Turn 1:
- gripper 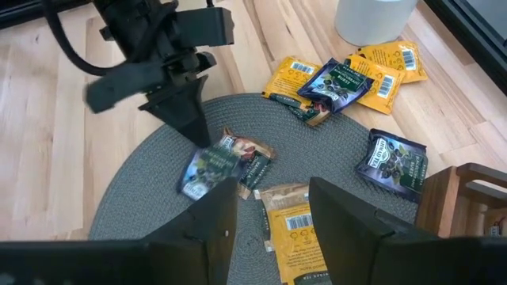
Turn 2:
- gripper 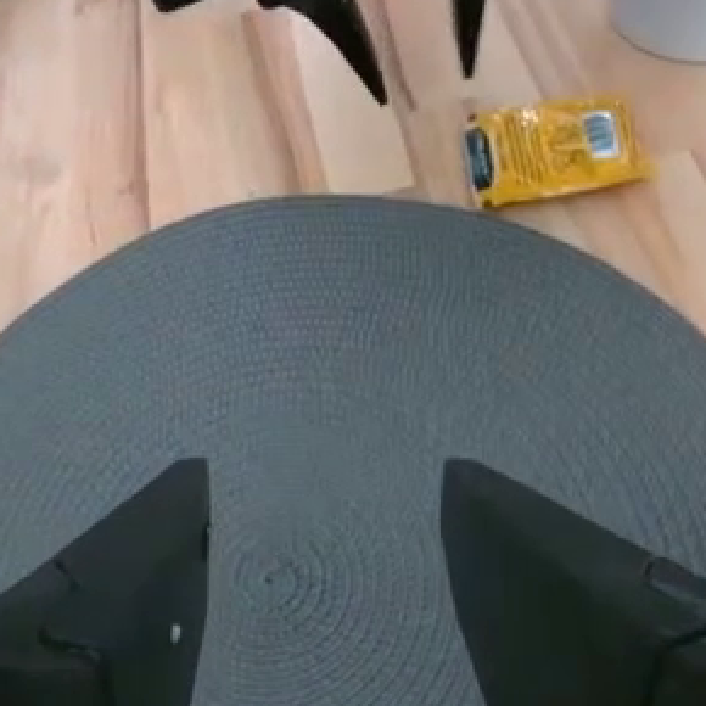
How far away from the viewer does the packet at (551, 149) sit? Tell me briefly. Depth: 35.7 cm.
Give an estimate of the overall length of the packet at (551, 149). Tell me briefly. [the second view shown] I'd put the packet at (551, 149) at 7.4 cm.
